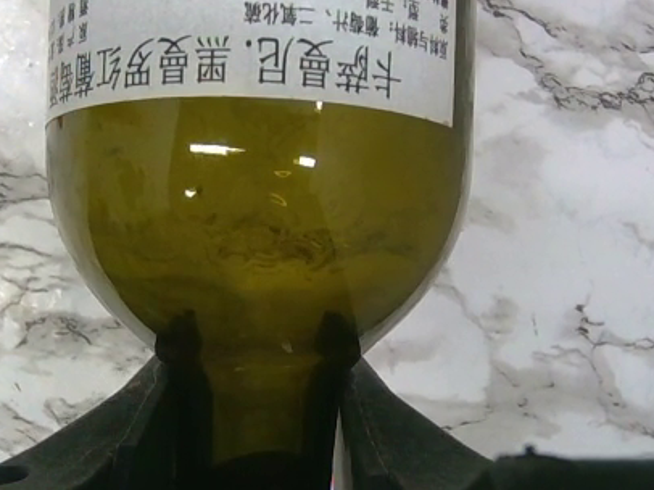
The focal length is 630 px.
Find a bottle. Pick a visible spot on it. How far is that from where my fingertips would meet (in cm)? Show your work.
Where the fingertips would meet: at (266, 352), depth ≈ 14.9 cm
Bottle: at (260, 53), depth ≈ 7.7 cm
Ahead = object depth - fingertip depth = 7.7 - 14.9 = -7.2 cm
Right of the fingertips ≈ 0.2 cm
Down from the fingertips ≈ -4.6 cm
Distance = √(ahead² + right² + down²) = √((-7.2)² + 0.2² + (-4.6)²) = 8.5 cm
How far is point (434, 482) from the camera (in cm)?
6.7
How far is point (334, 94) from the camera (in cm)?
8.0
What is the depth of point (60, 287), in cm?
23.1
